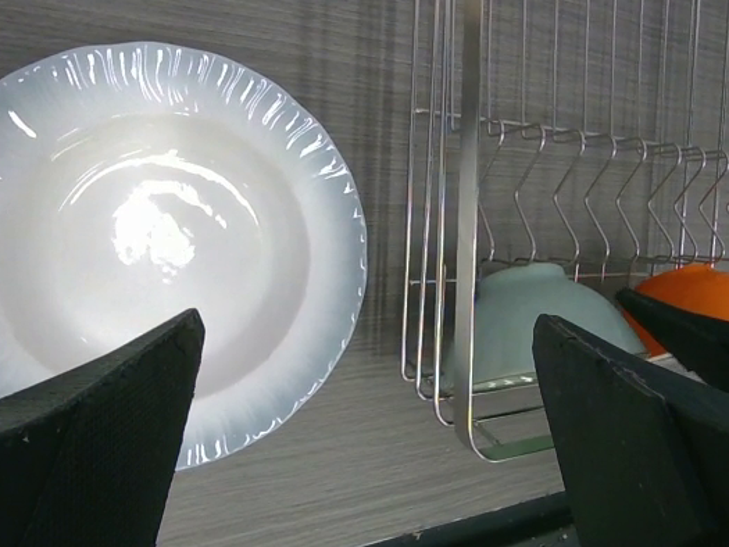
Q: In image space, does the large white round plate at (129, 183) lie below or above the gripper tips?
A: The large white round plate at (129, 183) appears above the gripper tips in the 2D image.
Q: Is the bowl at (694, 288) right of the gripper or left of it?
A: Right, judging by the image.
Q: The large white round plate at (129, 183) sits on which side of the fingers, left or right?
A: Pretty sure it's left.
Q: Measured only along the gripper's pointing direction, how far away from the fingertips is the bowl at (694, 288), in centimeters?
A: 13.3 centimeters in the pointing direction.
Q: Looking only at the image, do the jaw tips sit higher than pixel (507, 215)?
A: No.
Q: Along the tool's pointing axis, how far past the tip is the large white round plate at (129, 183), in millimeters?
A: That'd be 122 millimeters.
